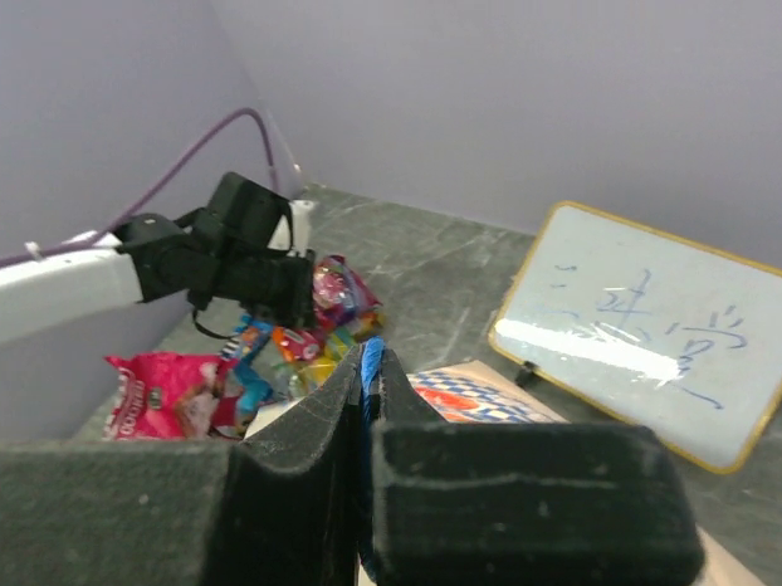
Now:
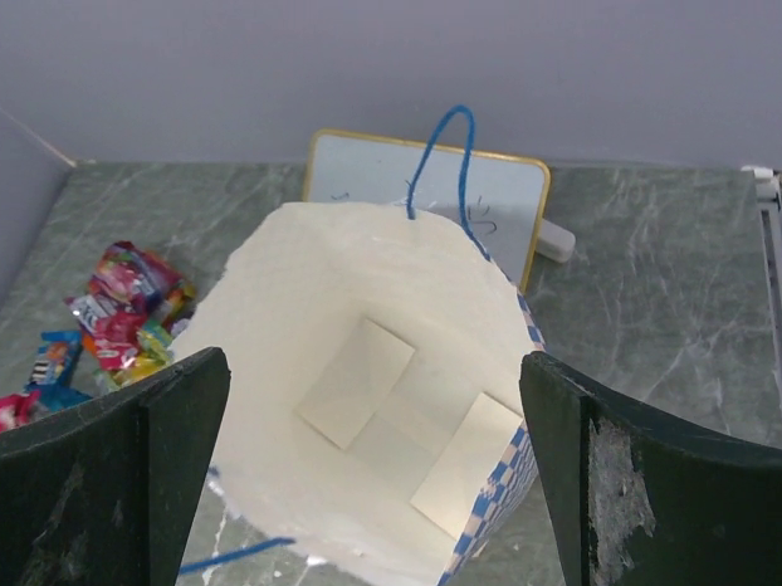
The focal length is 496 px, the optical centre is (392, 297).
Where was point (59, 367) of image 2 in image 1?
[246, 349]
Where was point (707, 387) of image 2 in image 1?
out of view
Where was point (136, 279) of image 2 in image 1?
[341, 291]
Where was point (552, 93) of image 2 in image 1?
out of view
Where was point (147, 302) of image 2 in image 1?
[344, 314]
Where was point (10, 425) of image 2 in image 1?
[211, 379]
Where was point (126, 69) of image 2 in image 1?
[395, 113]
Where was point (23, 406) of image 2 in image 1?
[222, 369]
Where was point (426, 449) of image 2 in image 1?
hidden
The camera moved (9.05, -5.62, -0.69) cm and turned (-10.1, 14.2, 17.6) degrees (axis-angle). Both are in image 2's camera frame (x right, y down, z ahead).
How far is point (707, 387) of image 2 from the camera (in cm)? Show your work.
Match in image 1: out of view, so can't triangulate
Estimated depth ≈ 53.7 cm
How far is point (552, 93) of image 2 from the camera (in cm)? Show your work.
Match in image 1: out of view, so can't triangulate
Estimated depth ≈ 59.1 cm
